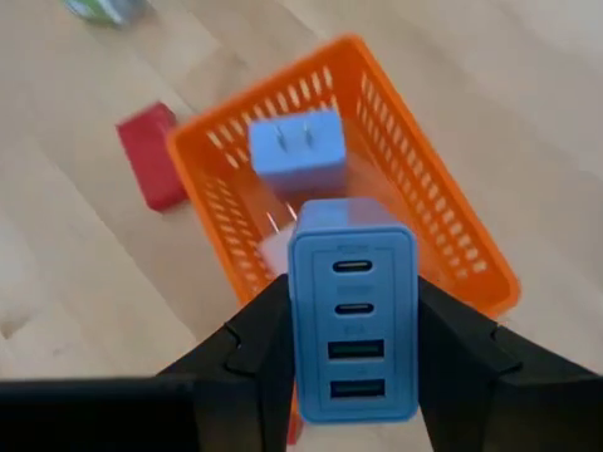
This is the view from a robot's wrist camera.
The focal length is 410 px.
To fit around the blue plug adapter, the fingers should spread four centimetres.
Relative to the camera, the light-blue charger block sits at a depth of eight centimetres.
